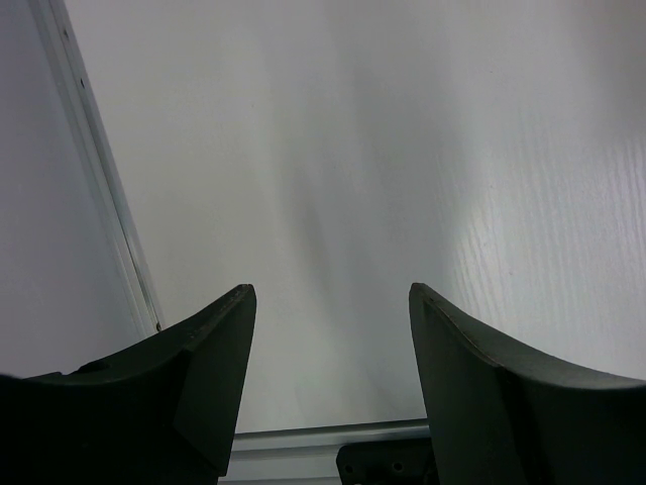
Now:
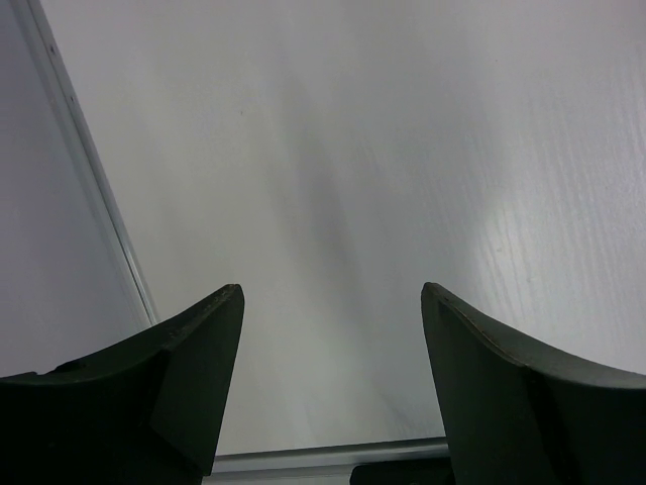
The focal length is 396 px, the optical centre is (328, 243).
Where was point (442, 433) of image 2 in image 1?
[425, 417]
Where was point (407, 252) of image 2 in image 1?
[401, 243]
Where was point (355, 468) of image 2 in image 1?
[341, 448]
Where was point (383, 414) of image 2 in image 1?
[370, 397]
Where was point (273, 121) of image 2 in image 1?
[281, 115]
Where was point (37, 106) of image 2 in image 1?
[45, 87]
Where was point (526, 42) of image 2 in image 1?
[517, 57]
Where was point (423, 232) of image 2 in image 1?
[417, 225]
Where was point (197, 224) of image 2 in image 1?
[201, 209]
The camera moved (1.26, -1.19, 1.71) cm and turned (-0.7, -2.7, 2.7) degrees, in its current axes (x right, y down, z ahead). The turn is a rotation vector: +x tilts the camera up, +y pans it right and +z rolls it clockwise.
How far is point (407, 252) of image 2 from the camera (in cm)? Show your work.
Same point in image 1: (401, 243)
Lens distortion: small
With the camera's turn undone = (401, 243) rotated by (0.7, 2.7, -2.7) degrees = (420, 234)
Shift in y = 234 - 252 = -18 px
Pixels from centre = 234 - 243 = -9 px
Depth = (focal length * move down - pixels from centre * move ahead) / shift = (396 * (-1.19) - (-9) * 1.71) / (-18) = (-471.24 - (-15.39)) / (-18) = -455.85 / (-18) = 25.3 cm
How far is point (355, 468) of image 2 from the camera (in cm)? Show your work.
Same point in image 1: (341, 448)
Lens distortion: small
With the camera's turn undone = (341, 448) rotated by (0.7, 2.7, -2.7) degrees = (369, 441)
Shift in y = 441 - 468 = -27 px
Pixels from centre = 441 - 243 = 198 px
Depth = (focal length * move down - pixels from centre * move ahead) / shift = (396 * (-1.19) - 198 * 1.71) / (-27) = (-471.24 - 338.58) / (-27) = -809.82 / (-27) = 30.0 cm
